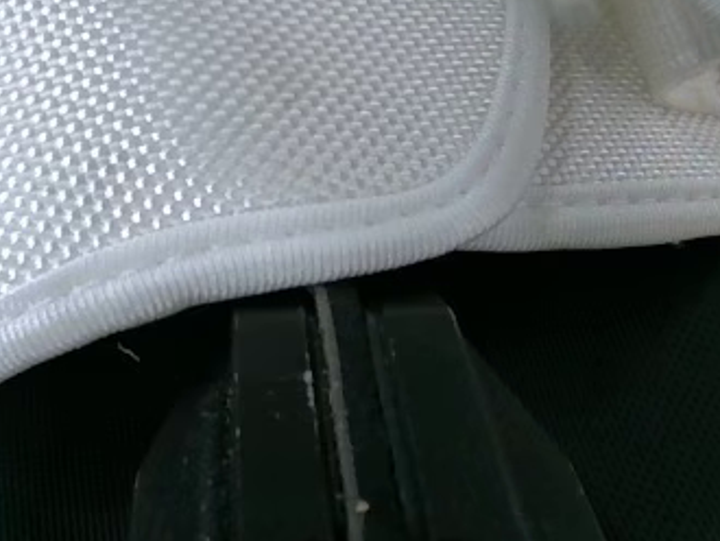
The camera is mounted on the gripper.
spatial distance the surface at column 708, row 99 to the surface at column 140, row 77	8 centimetres
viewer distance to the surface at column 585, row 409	11 centimetres
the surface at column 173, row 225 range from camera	8 centimetres
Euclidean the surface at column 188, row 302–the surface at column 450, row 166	3 centimetres
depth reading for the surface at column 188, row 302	8 centimetres
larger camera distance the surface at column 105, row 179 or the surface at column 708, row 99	the surface at column 708, row 99
